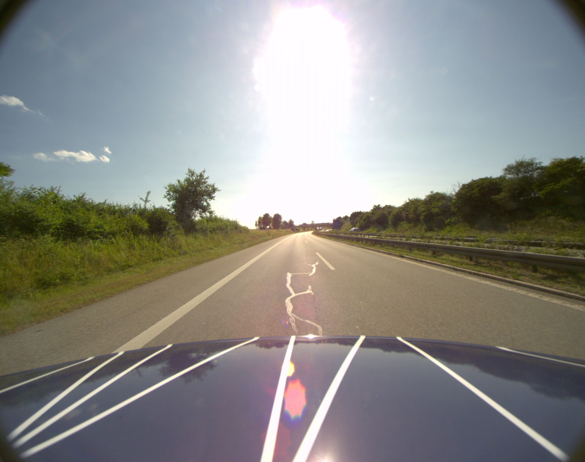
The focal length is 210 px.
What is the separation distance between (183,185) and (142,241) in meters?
10.2

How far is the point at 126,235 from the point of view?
12874mm

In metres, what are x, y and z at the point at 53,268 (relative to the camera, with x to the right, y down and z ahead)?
(-9.04, 1.33, 7.72)

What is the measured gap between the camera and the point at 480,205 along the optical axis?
27.3 metres

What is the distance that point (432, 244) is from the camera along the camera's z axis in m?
10.1

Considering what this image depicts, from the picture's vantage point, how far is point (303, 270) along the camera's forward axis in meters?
8.53

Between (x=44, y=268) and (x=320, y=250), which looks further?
(x=320, y=250)

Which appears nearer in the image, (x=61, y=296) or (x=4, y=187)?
(x=61, y=296)

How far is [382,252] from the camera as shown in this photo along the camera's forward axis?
43.2ft

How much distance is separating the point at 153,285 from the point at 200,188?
19980 millimetres

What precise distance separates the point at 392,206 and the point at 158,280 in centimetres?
6509

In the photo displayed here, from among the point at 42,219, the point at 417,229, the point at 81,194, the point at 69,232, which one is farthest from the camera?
the point at 417,229

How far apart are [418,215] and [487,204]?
14.9 metres

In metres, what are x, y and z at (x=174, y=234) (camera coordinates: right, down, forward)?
(-9.73, 0.06, 16.77)

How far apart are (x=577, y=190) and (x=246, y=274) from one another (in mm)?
29694

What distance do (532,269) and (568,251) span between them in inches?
55.8

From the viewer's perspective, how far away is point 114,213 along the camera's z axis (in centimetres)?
1405

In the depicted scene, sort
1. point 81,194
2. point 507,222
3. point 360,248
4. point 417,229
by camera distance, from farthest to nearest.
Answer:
1. point 417,229
2. point 507,222
3. point 360,248
4. point 81,194

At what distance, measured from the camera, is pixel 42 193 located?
405 inches

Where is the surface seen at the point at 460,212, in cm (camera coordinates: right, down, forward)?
(2530, -314, 3113)

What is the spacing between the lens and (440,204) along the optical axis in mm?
36334

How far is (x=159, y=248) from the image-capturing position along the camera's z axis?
13786 mm

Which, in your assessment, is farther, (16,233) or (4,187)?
(4,187)
